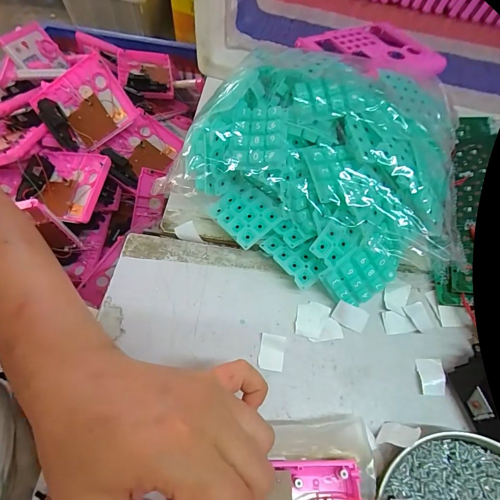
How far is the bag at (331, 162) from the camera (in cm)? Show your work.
Endpoints: (160, 180), (453, 180)
True size ≈ 27.4 cm
Size in pixels = 453 − 160 = 293 px
Focal length ≈ 330 px
Depth = focal length × true size ÷ size in pixels = 330 × 27.4 ÷ 293 = 30.9 cm
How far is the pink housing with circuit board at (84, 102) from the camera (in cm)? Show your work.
Endpoints: (51, 134), (119, 82)
True size ≈ 16.1 cm
Size in pixels = √((119 − 51)² + (134 − 82)²) = 86 px
Depth = focal length × true size ÷ size in pixels = 330 × 16.1 ÷ 86 = 61.8 cm
